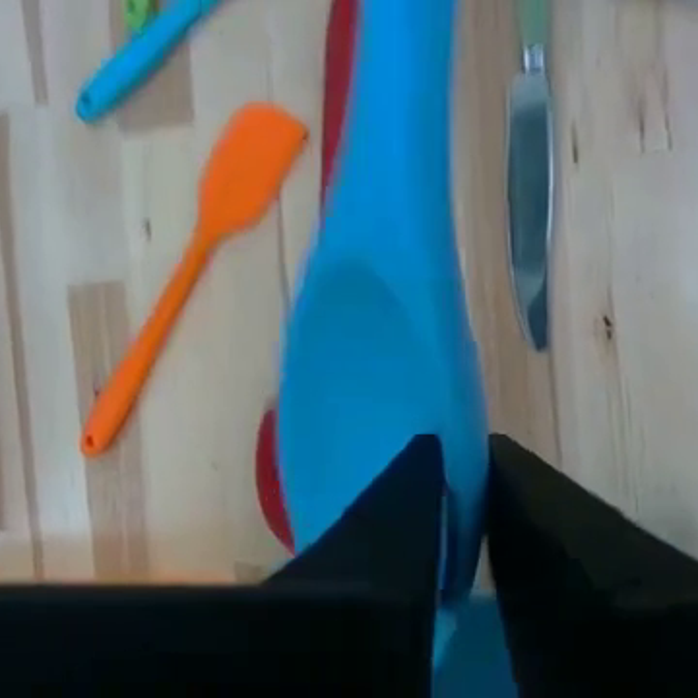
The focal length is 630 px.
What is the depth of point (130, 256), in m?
0.328
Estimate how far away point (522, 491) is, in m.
0.082
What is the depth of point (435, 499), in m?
0.080
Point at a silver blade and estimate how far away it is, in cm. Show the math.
Position in the image: (530, 134)
Edges: (529, 72), (529, 336)
Size in pixels = 336 - 72 = 264 px
Real size ≈ 11.2 cm
Depth = focal length * real size / size in pixels = 630 * 11.2 / 264 = 26.7 cm
